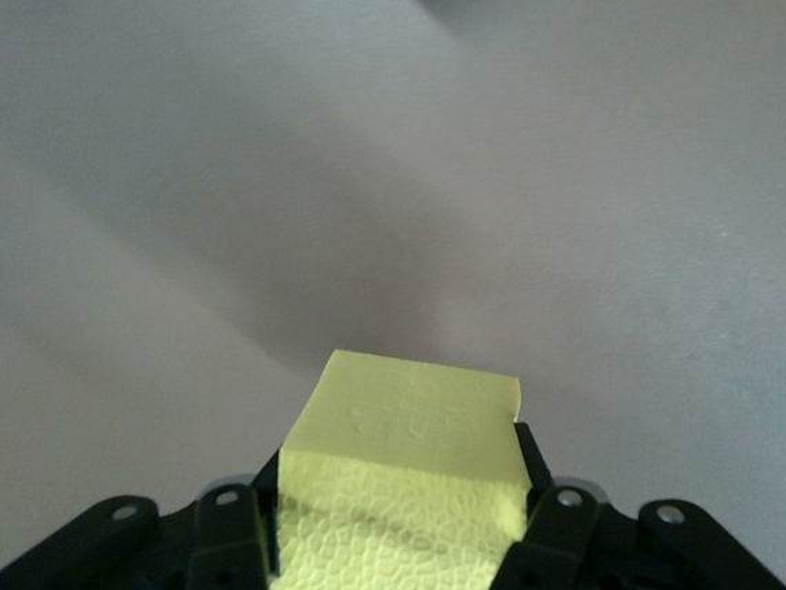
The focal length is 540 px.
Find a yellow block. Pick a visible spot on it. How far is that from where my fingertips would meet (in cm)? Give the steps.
Where the fingertips would meet: at (412, 467), depth ~ 16.4 cm
Yellow block: at (406, 483), depth ~ 12.1 cm
Forward = object depth - fingertip depth = 12.1 - 16.4 = -4.3 cm
Right of the fingertips ~ 0.1 cm
Down from the fingertips ~ -1.3 cm
Total distance = sqrt(forward**2 + right**2 + down**2) = sqrt((-4.3)**2 + 0.1**2 + (-1.3)**2) = 4.5 cm
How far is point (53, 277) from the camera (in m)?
0.253
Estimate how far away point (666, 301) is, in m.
0.231
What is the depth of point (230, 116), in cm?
22.9
